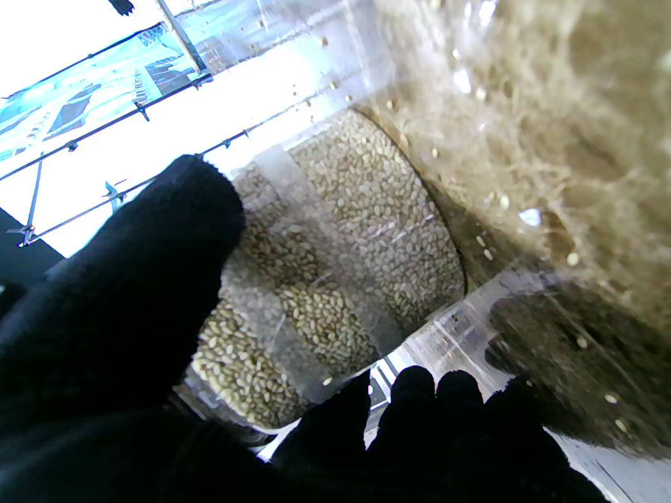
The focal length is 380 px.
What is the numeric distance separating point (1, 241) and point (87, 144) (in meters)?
0.750

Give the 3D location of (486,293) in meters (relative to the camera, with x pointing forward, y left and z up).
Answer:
(0.109, -0.045, -0.012)

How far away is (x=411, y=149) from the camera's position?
0.101 meters

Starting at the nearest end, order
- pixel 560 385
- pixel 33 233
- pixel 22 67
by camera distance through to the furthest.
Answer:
1. pixel 560 385
2. pixel 33 233
3. pixel 22 67

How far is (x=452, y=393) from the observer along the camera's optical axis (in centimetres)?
11.3

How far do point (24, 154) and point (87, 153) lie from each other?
0.411m

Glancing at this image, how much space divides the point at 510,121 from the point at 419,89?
2.7cm

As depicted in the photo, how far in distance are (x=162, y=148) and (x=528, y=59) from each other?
9.186 ft

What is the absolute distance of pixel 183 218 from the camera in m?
0.075

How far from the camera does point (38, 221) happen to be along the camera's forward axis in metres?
2.508

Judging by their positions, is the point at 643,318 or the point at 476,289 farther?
the point at 476,289

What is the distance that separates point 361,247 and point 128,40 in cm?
367.9

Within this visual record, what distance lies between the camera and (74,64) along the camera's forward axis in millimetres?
3055

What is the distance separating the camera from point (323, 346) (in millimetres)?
99

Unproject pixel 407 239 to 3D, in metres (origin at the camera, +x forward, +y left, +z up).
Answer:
(0.104, -0.020, 0.003)

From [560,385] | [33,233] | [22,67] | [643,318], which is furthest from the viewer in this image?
[22,67]

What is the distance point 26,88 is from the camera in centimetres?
304.0

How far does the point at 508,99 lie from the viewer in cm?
5.8

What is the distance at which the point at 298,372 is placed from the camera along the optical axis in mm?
100

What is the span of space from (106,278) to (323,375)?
5.7 centimetres

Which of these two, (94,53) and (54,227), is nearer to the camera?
(54,227)

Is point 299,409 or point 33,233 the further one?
point 33,233

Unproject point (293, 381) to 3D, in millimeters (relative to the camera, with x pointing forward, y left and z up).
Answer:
(101, 10, -34)
